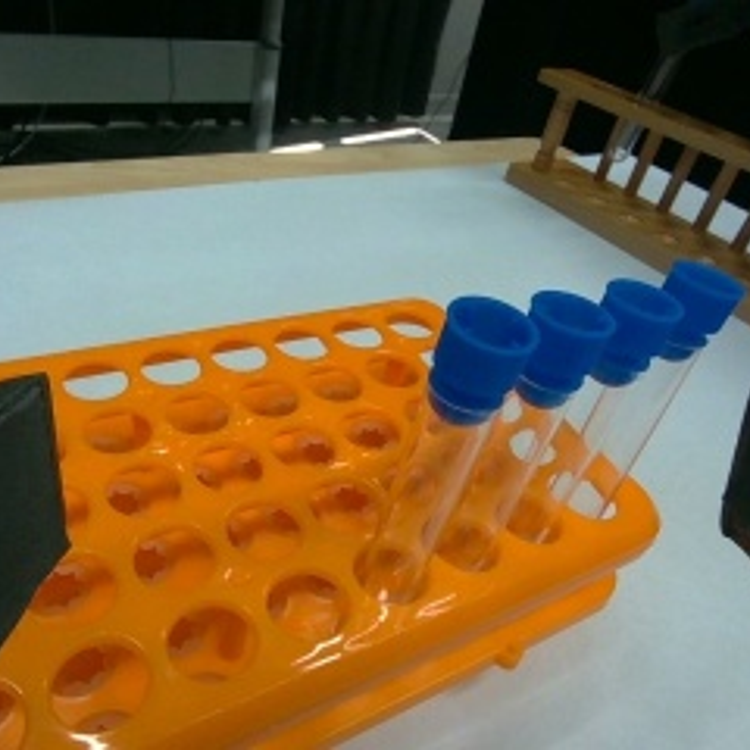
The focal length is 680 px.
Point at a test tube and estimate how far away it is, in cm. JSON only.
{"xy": [492, 335], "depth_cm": 12.2}
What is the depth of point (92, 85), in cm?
162.6
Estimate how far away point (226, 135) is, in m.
2.208
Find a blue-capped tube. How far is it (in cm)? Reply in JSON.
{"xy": [701, 289], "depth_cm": 14.8}
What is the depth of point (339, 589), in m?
0.155
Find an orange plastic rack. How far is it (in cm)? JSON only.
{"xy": [201, 639], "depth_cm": 14.7}
